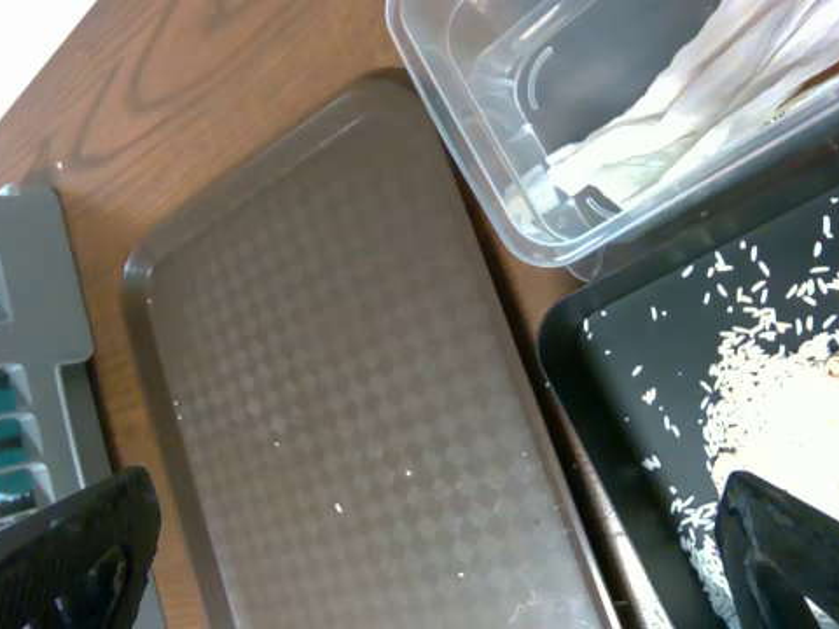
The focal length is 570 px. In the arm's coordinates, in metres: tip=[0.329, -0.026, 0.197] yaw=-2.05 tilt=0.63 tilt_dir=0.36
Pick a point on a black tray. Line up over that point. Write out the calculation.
Black tray: pixel (628, 402)
Where the gripper would land: (633, 376)
Gap right in the picture ≈ -0.002 m
Gap up in the picture ≈ -0.013 m
Picture right, in the arm's axes = (cos(yaw), sin(yaw)) = (cos(-2.05), sin(-2.05)) = (-0.461, -0.887)
Picture up, in the arm's axes = (-sin(yaw), cos(yaw)) = (0.887, -0.461)
Move = gap right · picture right + gap up · picture up = -0.002 · (-0.461, -0.887) + (-0.013) · (0.887, -0.461) = (-0.011, 0.008) m
Goal = tip + move = (0.329, -0.026) + (-0.011, 0.008) = (0.318, -0.018) m
Distance to move = √((-0.011)² + 0.008²) = 0.014 m
Lined up to begin with (within 0.02 m)? 0.014 < 0.02, so yes
